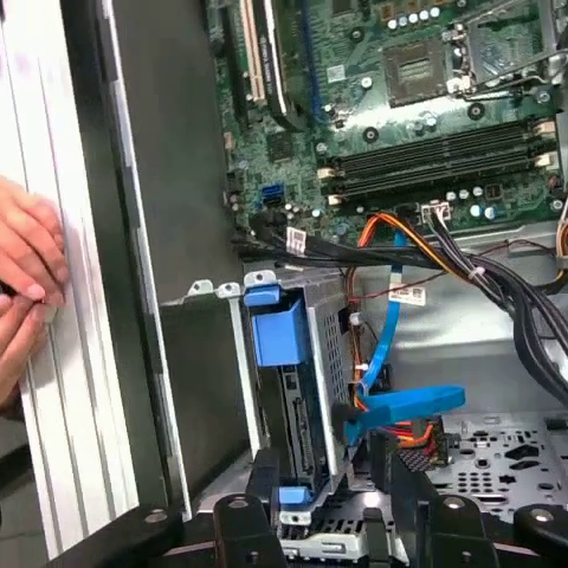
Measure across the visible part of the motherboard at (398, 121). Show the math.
Real size ≈ 24.6 cm
Edge pixels: (221, 121), (554, 121)
Size in pixels = 554 - 221 = 333 px
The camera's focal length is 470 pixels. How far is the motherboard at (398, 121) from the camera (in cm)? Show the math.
Depth = focal length × real size / size in pixels = 470 × 24.6 / 333 = 34.7 cm
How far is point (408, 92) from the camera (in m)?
0.34
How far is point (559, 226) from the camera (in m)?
0.31
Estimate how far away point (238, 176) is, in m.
0.38
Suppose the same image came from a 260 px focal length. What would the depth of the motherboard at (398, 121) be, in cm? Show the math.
Depth = focal length × real size / size in pixels = 260 × 24.6 / 333 = 19.2 cm
